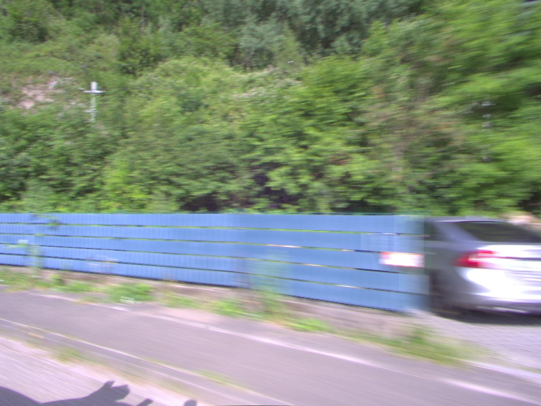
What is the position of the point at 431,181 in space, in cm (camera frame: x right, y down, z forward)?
(529, -66, 1120)

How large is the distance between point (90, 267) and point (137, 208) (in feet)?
21.3

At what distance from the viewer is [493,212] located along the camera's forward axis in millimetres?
10959

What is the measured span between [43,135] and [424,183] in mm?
14163

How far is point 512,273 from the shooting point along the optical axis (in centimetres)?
419

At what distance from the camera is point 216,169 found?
1452 centimetres

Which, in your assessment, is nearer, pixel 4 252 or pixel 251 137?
pixel 4 252

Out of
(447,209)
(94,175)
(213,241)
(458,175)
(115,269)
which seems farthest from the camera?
(94,175)

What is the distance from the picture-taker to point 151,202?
12529 millimetres

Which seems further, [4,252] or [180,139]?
[180,139]

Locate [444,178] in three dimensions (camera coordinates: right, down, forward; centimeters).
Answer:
(545, -72, 1068)

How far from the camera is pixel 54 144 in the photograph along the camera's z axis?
12654mm

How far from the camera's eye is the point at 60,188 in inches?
469

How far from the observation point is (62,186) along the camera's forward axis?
12.9 metres

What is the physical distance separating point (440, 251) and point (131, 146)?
34.4 ft

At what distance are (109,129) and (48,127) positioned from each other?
2251 mm

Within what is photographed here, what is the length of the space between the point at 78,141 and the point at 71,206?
2.46 meters

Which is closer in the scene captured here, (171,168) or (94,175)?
(171,168)

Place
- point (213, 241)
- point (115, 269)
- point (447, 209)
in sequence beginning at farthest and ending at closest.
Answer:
point (447, 209) > point (115, 269) > point (213, 241)

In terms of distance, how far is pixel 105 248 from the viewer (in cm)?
555

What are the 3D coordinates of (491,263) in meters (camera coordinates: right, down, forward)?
(2.73, 0.73, 4.24)

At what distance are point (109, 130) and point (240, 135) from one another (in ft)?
17.0

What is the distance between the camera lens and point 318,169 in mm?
10942
